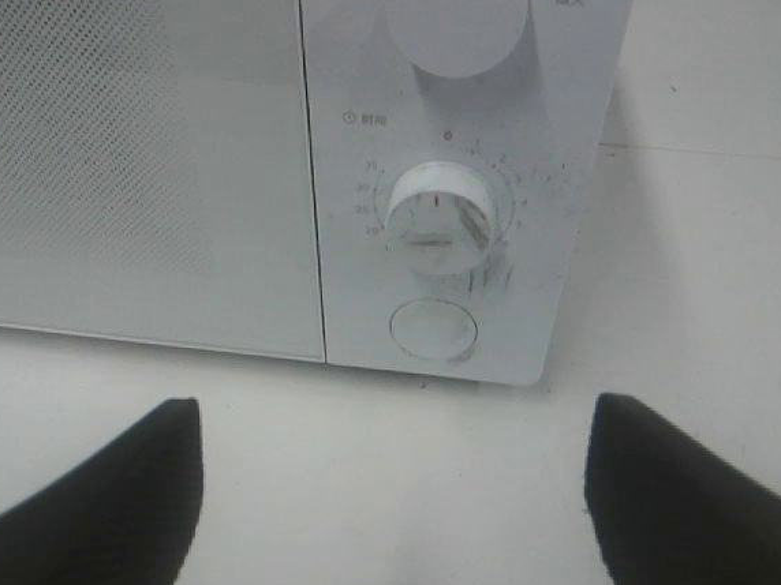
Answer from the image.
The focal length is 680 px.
(1) Determine if the end effector, advanced 20 cm along its pointing direction, would still be short of the white timer knob at (437, 227). True or false?
Solution: false
(2) Measure the sideways offset of the round white door button at (434, 329) from the jaws. (Unit: centimeters) Round it.
Solution: 2 to the right
(3) Camera view: the white timer knob at (437, 227) left or right of the gripper?
Solution: right
(4) How far is it, along the gripper's heading, from the fingertips to the round white door button at (434, 329), in centimeters? Round it.
Solution: 15
